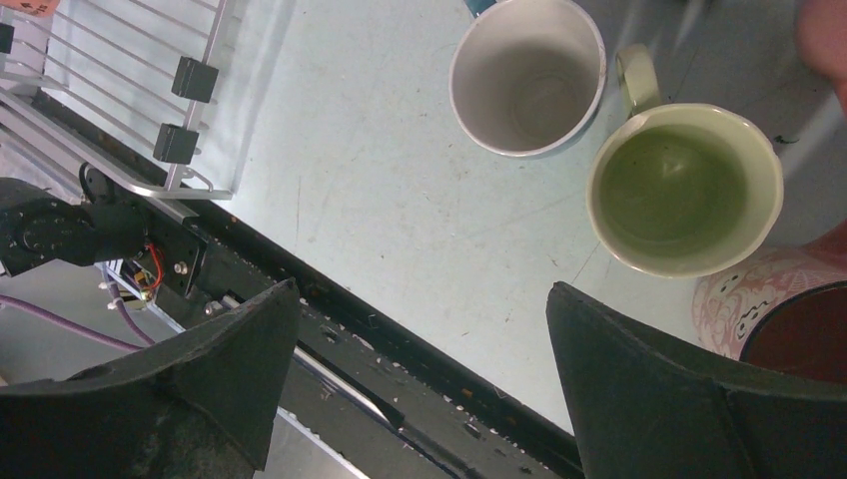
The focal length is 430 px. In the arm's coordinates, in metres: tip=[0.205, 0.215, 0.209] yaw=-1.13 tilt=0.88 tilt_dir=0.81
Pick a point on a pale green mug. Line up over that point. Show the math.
Pale green mug: at (686, 172)
Spot straight below the gripper: (528, 239)
Offset right in the image ≈ 0.104 m
Offset up in the image ≈ 0.048 m
Image right, in the arm's axes = (cos(yaw), sin(yaw)) = (cos(-1.13), sin(-1.13)) = (0.427, -0.904)
Image up, in the arm's axes = (-sin(yaw), cos(yaw)) = (0.904, 0.427)
Move = offset right * image right + offset up * image up = 0.104 * (0.427, -0.904) + 0.048 * (0.904, 0.427) = (0.088, -0.074) m
Goal = tip + move = (0.205, 0.215) + (0.088, -0.074) = (0.293, 0.141) m
Length of the move = sqrt(0.088^2 + (-0.074)^2) = 0.115 m
Already lined up (within 0.02 m)? 0.115 >= 0.02, so no
